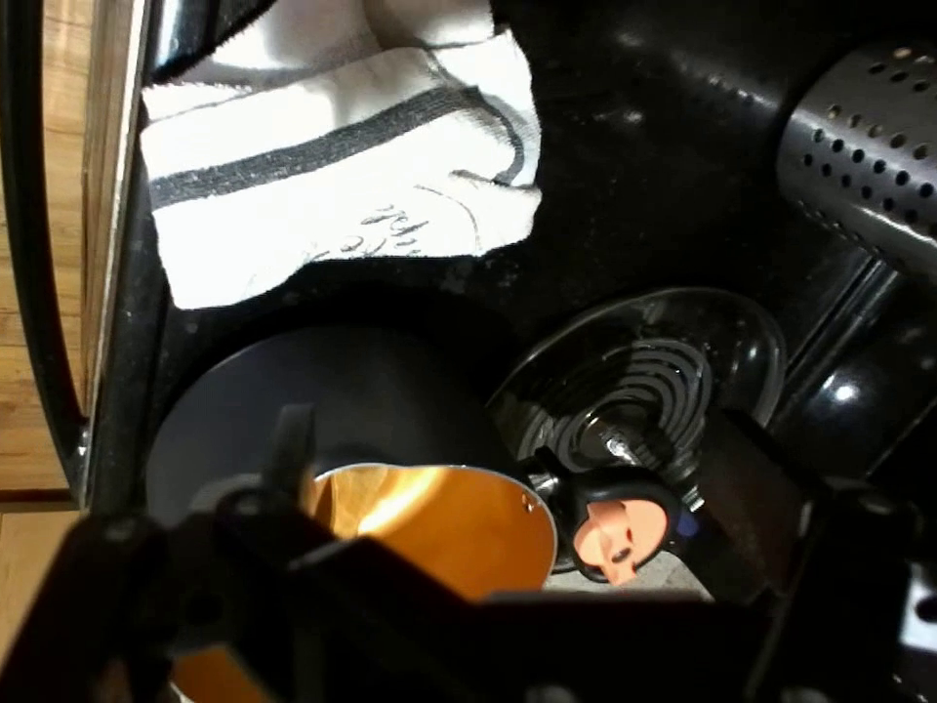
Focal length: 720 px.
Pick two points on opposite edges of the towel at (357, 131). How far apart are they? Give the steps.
Physical size: about 19.2 cm
Endpoints: (148, 173), (531, 97)
Apparent size = sqrt((531 - 148)^2 + (173 - 97)^2) = 390 px
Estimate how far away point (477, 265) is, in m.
0.460
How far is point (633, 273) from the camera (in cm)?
50.8
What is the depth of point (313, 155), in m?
0.305
